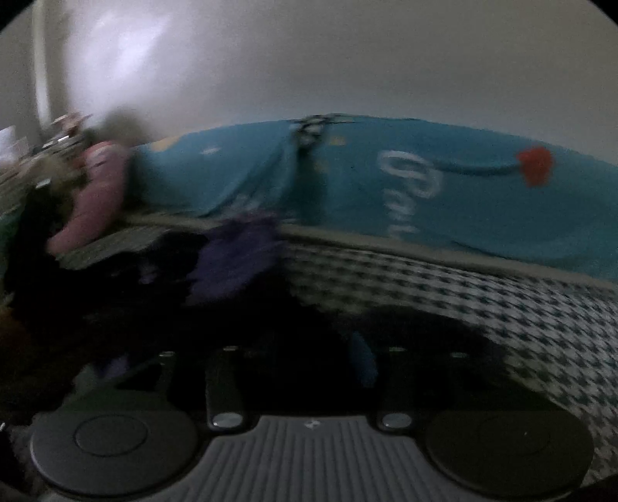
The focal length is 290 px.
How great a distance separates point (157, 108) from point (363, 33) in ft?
1.779

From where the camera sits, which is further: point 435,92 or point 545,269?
point 435,92

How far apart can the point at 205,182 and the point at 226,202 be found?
2.66 inches

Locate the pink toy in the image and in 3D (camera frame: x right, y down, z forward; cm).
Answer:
(96, 192), at (-47.0, -16.1, 48.9)

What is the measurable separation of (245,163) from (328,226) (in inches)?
7.09

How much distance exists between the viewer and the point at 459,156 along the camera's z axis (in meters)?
0.306

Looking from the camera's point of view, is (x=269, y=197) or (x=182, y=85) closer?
(x=269, y=197)

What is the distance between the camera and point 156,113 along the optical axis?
23.52 inches

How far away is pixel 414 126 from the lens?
33.0 centimetres

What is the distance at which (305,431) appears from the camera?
0.175 feet

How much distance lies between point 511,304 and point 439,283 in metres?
0.087

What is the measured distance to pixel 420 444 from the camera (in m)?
0.047

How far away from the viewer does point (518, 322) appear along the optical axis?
22.8 cm

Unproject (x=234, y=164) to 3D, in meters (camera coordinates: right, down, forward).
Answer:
(-0.131, -0.174, 0.459)

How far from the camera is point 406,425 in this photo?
2.07 inches

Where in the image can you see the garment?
(235,258)

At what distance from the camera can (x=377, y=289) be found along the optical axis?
0.302m

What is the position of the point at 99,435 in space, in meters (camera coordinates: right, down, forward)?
(-0.045, 0.036, 0.041)

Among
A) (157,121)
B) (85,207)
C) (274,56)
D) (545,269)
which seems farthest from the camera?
(157,121)
